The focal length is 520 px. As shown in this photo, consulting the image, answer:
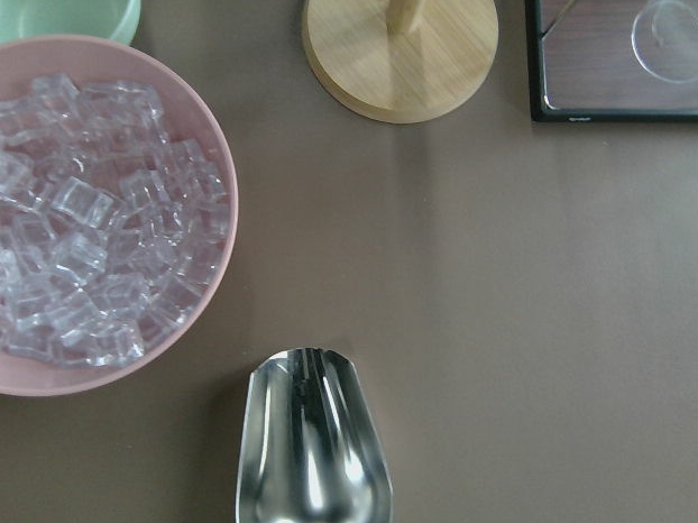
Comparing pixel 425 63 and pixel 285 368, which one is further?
pixel 425 63

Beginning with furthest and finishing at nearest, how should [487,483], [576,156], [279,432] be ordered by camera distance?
[576,156] > [487,483] > [279,432]

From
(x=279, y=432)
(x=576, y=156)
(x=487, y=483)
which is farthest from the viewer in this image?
(x=576, y=156)

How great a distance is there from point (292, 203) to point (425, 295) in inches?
4.71

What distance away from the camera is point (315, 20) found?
1.281 ft

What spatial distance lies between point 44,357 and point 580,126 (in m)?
0.404

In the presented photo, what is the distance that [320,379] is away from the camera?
354mm

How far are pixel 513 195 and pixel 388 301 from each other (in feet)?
0.408

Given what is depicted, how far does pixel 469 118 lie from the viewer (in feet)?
1.306

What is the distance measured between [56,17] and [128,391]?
27.8cm

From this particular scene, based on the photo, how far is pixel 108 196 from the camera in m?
0.333

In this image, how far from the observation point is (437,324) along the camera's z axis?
0.379m

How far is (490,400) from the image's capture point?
0.375m

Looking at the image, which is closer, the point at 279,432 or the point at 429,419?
the point at 279,432

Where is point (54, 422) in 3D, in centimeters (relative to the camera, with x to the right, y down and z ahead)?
(-20.4, 11.2, 36.0)

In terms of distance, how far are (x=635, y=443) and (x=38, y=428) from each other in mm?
424

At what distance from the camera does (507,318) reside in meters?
0.382

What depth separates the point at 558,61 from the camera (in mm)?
401

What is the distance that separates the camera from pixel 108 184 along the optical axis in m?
0.337

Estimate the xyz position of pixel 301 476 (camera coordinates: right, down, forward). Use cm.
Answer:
(-3.1, 13.9, 33.5)

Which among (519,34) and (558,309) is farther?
(519,34)

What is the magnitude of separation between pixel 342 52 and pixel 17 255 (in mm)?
259

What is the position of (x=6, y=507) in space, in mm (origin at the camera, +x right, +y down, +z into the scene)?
(-233, 168, 352)
